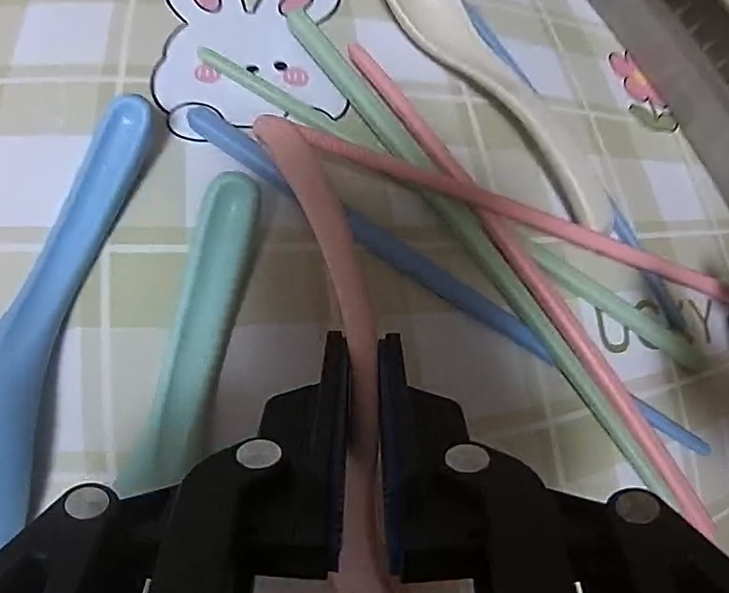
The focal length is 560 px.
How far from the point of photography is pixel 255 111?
0.176 meters

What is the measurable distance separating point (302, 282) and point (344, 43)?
10.0cm

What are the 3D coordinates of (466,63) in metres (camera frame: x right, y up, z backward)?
(0.040, 0.089, -0.200)

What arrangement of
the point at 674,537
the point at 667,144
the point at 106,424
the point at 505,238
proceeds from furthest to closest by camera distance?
the point at 667,144
the point at 505,238
the point at 106,424
the point at 674,537

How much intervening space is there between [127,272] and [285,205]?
0.052 meters

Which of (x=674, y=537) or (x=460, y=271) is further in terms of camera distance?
(x=460, y=271)

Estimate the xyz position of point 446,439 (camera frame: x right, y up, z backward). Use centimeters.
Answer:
(1.4, -2.4, -9.1)

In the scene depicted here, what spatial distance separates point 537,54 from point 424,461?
0.697 ft

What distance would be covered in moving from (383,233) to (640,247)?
11.0cm

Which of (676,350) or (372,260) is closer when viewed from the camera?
(372,260)

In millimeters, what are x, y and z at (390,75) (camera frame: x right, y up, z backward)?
(10, 83, -199)

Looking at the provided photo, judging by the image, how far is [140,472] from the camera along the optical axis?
0.128 metres

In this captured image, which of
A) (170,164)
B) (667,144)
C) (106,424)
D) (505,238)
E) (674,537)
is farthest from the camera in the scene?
(667,144)

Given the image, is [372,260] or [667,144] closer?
[372,260]

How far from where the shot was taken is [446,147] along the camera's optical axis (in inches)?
7.68

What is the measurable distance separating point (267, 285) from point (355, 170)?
0.051 meters

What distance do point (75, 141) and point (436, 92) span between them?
0.133 meters

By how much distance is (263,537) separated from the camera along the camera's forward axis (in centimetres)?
7.3

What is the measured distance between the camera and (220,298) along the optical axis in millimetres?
148

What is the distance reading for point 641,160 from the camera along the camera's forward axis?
230 mm

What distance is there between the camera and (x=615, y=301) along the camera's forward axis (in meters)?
0.191

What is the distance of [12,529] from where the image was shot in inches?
4.25

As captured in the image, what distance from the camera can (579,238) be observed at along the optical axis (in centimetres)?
19.5
